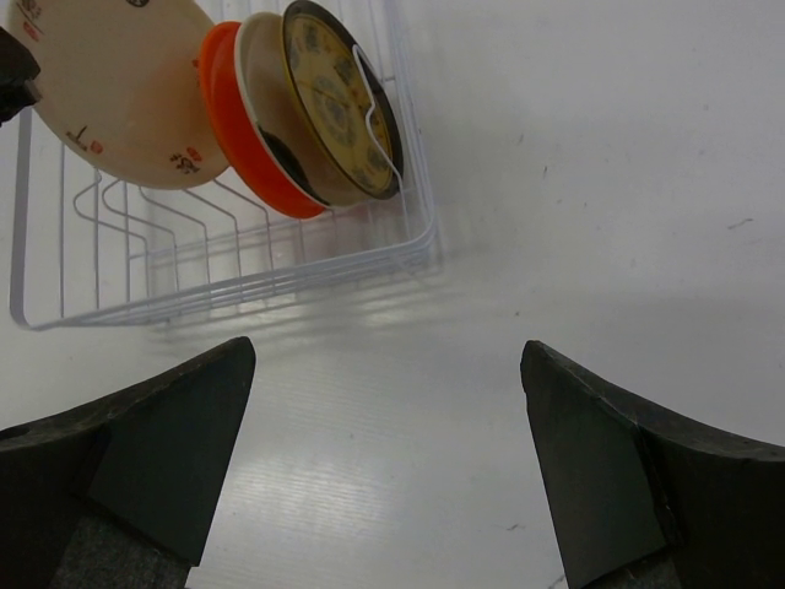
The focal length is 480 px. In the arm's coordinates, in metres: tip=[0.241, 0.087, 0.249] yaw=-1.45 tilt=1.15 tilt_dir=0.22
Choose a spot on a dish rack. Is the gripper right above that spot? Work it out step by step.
Dish rack: pixel (113, 252)
Where the gripper would land: (464, 393)
Gap right in the image ≈ -0.330 m
Gap up in the image ≈ 0.136 m
Image right, in the arm's axes = (cos(yaw), sin(yaw)) = (cos(-1.45), sin(-1.45)) = (0.121, -0.993)
Image up, in the arm's axes = (-sin(yaw), cos(yaw)) = (0.993, 0.121)
Move = gap right × image right + gap up × image up = -0.330 × (0.121, -0.993) + 0.136 × (0.993, 0.121) = (0.095, 0.344) m
New position = tip + move = (0.241, 0.087) + (0.095, 0.344) = (0.336, 0.431) m
Length of the move = √(0.095² + 0.344²) = 0.357 m
Lined up (within 0.02 m)? 0.357 ≥ 0.02, so no
